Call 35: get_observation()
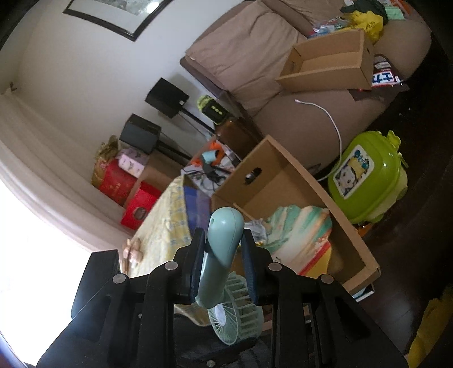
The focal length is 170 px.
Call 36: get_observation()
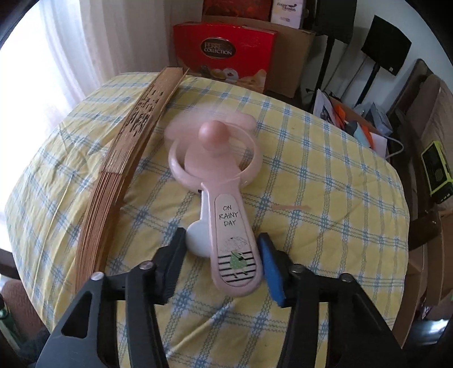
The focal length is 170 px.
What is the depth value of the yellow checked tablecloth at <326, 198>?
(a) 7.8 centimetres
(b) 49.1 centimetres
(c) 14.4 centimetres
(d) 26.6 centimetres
(c) 14.4 centimetres
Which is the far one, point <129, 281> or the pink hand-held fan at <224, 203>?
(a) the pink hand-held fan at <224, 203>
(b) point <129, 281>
(a) the pink hand-held fan at <224, 203>
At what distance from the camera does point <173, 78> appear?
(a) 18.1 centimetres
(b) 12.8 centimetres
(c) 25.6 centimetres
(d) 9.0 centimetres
(a) 18.1 centimetres
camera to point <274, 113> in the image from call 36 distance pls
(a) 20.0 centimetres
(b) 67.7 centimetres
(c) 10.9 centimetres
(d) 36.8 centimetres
(a) 20.0 centimetres
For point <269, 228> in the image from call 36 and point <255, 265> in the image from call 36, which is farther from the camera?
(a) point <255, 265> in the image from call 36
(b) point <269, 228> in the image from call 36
(b) point <269, 228> in the image from call 36
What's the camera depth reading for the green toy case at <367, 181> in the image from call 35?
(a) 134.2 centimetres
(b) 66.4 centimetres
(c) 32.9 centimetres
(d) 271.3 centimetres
(c) 32.9 centimetres
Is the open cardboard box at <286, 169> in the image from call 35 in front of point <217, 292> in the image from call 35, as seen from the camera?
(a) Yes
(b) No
(b) No
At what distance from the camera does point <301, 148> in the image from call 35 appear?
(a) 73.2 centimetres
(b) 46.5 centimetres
(b) 46.5 centimetres
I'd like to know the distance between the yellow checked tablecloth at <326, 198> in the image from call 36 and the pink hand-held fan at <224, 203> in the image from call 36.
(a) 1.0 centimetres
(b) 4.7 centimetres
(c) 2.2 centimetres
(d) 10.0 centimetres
(d) 10.0 centimetres
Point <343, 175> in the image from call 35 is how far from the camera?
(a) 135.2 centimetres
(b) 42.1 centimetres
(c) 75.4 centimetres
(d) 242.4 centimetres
(b) 42.1 centimetres
